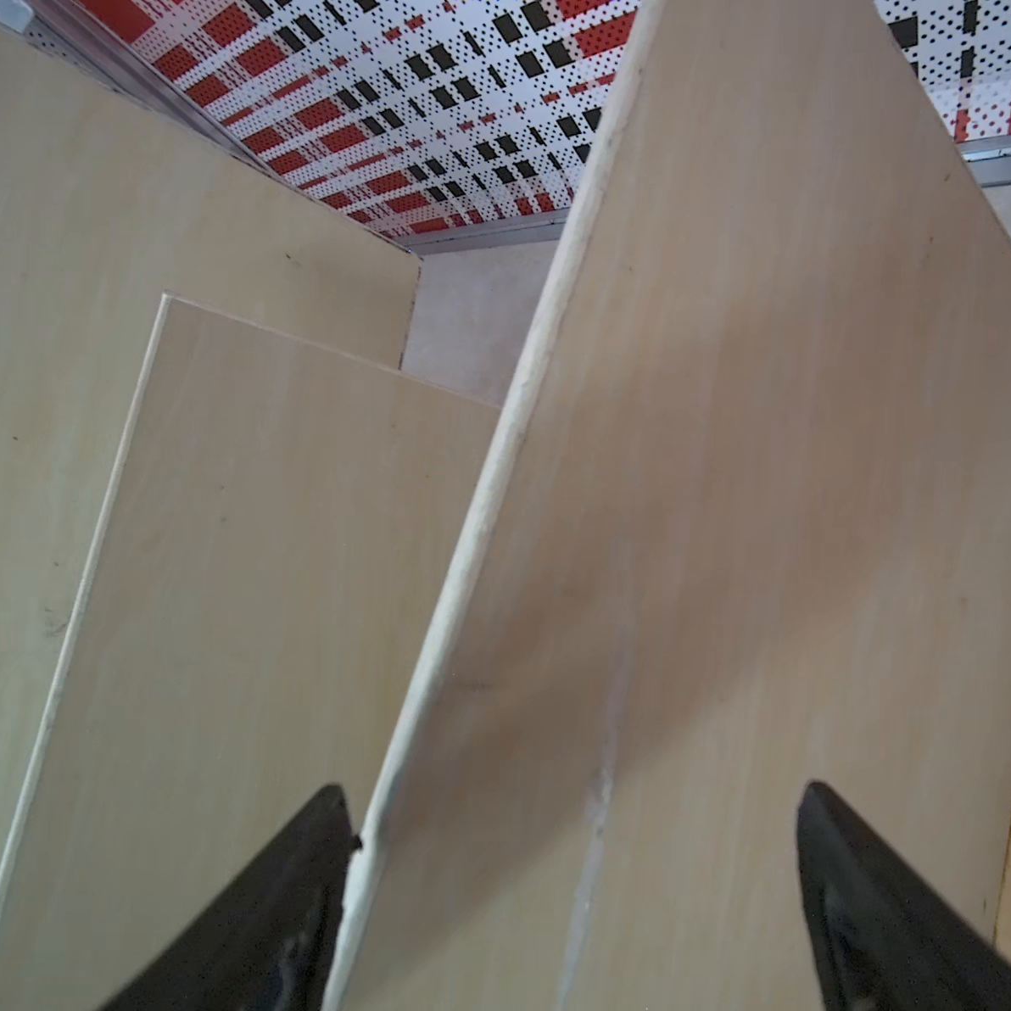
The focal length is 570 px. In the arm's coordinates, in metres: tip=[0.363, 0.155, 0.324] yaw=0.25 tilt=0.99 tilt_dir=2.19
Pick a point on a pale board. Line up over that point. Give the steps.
Pale board: pixel (302, 464)
Going straight down, the gripper lands at: (665, 814)
Error right in the picture ≈ -0.170 m
Error up in the picture ≈ 0.133 m
Picture right, in the arm's axes = (cos(yaw), sin(yaw)) = (cos(0.25), sin(0.25)) = (0.969, 0.247)
Picture up, in the arm's axes = (-sin(yaw), cos(yaw)) = (-0.247, 0.969)
Move = error right × picture right + error up × picture up = -0.170 × (0.969, 0.247) + 0.133 × (-0.247, 0.969) = (-0.198, 0.087) m
Goal = tip + move = (0.363, 0.155) + (-0.198, 0.087) = (0.165, 0.242) m
Length of the move = √((-0.198)² + 0.087²) = 0.216 m
Lined up before the move (within 0.02 m)? 0.216 ≥ 0.02, so no
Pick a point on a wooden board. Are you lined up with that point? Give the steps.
Wooden board: pixel (743, 595)
Going straight down, the gripper lands at: (665, 814)
Error right in the picture ≈ 0.023 m
Error up in the picture ≈ 0.049 m
Picture right, in the arm's axes = (cos(yaw), sin(yaw)) = (cos(0.25), sin(0.25)) = (0.969, 0.247)
Picture up, in the arm's axes = (-sin(yaw), cos(yaw)) = (-0.247, 0.969)
Move = error right × picture right + error up × picture up = 0.023 × (0.969, 0.247) + 0.049 × (-0.247, 0.969) = (0.010, 0.053) m
Goal = tip + move = (0.363, 0.155) + (0.010, 0.053) = (0.373, 0.208) m
Length of the move = √(0.010² + 0.053²) = 0.054 m
Lined up (within 0.02 m)? 0.054 ≥ 0.02, so no
